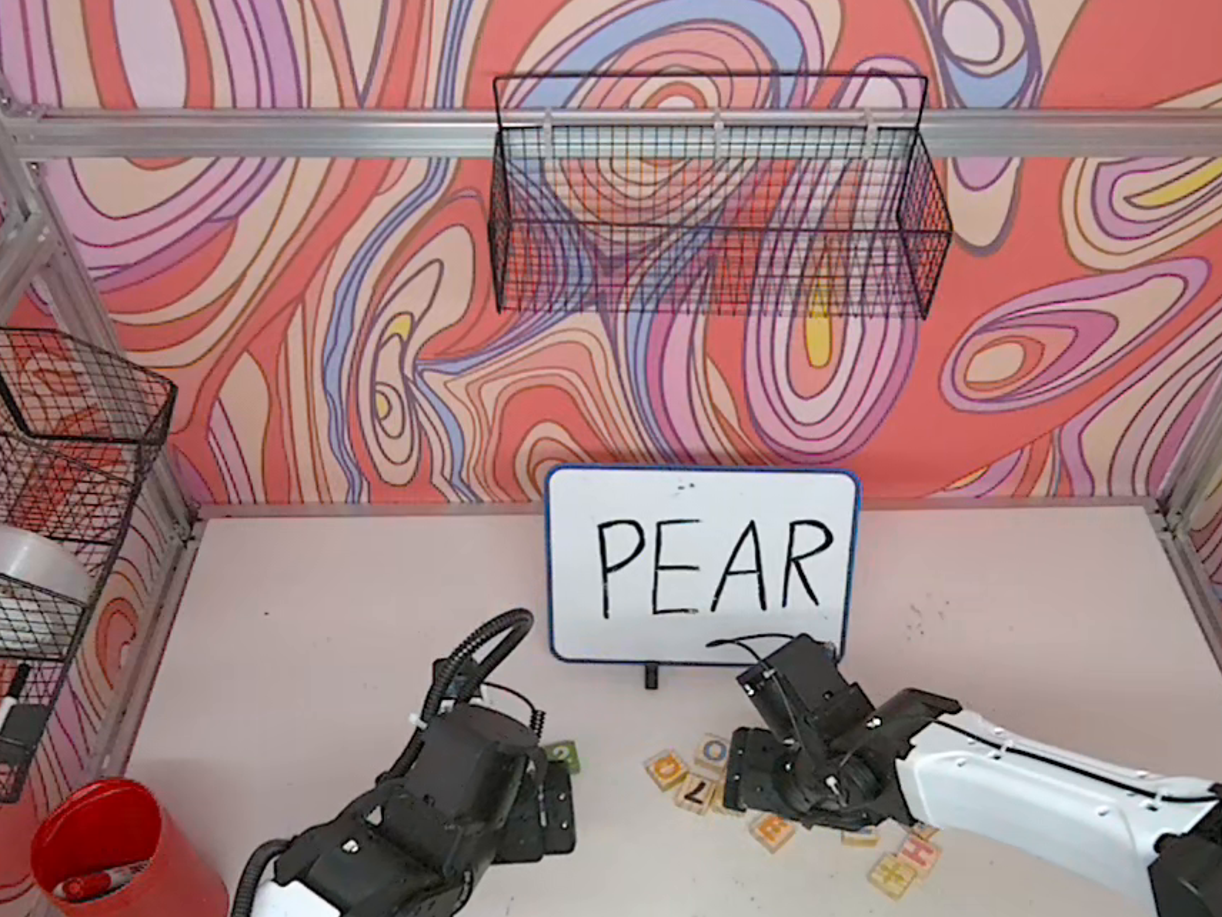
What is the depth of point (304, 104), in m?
0.91
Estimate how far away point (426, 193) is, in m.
0.98
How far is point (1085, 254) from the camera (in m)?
1.03
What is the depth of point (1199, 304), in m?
1.07
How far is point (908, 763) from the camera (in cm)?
63.5
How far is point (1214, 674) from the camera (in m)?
1.09
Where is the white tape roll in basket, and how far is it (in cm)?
(39, 589), 71.3 cm
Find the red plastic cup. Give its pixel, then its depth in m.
(106, 852), 0.804 m
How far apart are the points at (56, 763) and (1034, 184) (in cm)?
108.3
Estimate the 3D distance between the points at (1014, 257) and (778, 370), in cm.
25.6
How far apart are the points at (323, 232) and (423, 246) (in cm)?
9.4
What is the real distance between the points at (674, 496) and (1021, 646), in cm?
41.5
